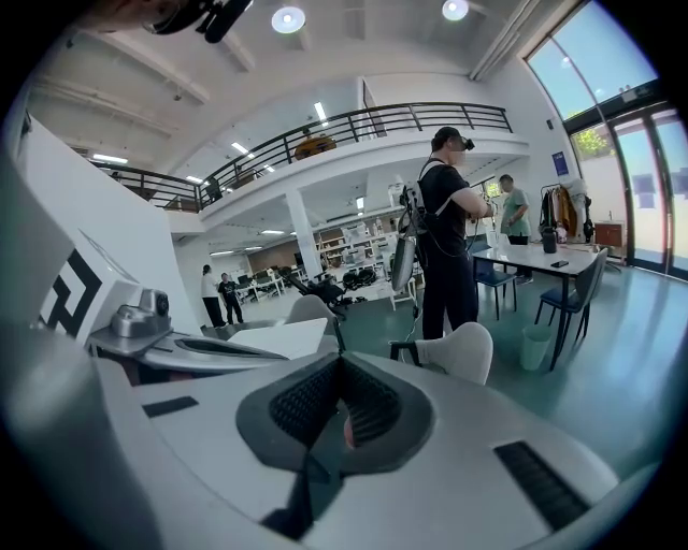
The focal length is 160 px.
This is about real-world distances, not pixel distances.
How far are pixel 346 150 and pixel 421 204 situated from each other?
2.235 m

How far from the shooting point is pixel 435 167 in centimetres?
82.7

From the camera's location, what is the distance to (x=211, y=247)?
4.691m

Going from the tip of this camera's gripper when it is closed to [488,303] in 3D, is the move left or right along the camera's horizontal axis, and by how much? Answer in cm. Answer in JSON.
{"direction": "right", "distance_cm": 196.1}

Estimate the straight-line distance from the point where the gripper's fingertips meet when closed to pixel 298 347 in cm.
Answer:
70.7

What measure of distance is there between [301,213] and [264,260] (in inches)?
145.30

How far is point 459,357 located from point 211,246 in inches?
261.51

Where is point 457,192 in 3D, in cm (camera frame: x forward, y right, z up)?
(76.2, 66.0, 46.3)

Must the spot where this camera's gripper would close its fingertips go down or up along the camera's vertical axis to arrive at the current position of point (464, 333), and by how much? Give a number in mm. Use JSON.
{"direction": "down", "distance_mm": 161}

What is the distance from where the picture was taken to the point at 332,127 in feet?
8.337

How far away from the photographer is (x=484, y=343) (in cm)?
36.2

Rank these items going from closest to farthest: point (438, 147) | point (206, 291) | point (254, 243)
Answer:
point (438, 147), point (206, 291), point (254, 243)

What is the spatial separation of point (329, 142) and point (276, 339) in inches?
141.05

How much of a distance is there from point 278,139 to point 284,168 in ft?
2.789

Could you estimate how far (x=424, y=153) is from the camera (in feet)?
7.546

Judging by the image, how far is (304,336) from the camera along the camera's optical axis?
31.90 inches

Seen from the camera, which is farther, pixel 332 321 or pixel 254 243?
pixel 254 243

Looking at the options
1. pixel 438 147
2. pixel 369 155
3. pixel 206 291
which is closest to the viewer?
pixel 438 147

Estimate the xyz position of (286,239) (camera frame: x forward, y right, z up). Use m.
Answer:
(5.468, -1.963, 1.209)

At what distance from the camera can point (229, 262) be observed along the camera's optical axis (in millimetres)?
5340

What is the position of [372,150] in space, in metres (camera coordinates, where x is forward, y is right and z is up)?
(2.413, 0.525, 2.138)

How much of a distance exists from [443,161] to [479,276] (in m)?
1.403

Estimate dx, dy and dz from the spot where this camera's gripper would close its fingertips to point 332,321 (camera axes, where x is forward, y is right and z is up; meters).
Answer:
(1.127, -0.068, -0.325)

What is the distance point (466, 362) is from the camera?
1.427 feet

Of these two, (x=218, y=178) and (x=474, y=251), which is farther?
(x=218, y=178)

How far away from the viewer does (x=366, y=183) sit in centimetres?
367.9

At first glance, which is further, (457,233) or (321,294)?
(321,294)
